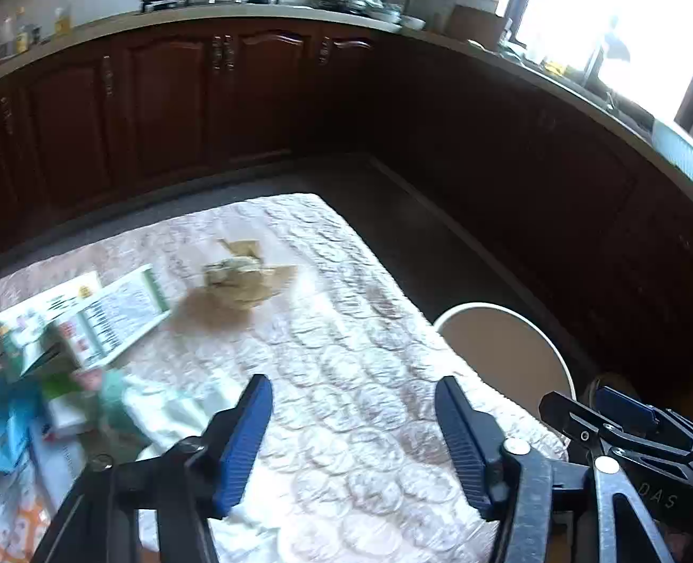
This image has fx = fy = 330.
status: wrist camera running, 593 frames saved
Estimate depth: the tabletop at pixel <358, 392>. [inches]
about 9.9 in
what is distance of the crumpled brown paper wad at pixel <241, 282> to the camera
[inches]
about 10.6 in
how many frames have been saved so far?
593 frames have been saved.
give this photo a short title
gripper over a kitchen table
Tell me the distance from the camera to pixel <263, 489>. [inches]
about 7.3 in
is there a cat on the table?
no, there's no cat there
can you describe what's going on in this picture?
a gripper with two dark fingers is held over a table with a pale, circle-patterned cover in a kitchen. there's a crumpled piece of brown paper on the table, plus a pile of boxes and packaging on the left. dark reddish-brown cabinets run around the room, with bright light coming in through a window.
Which one is less deep in the scene, the brown kitchen cabinet run at pixel <170, 93> or pixel <148, 502>?
pixel <148, 502>
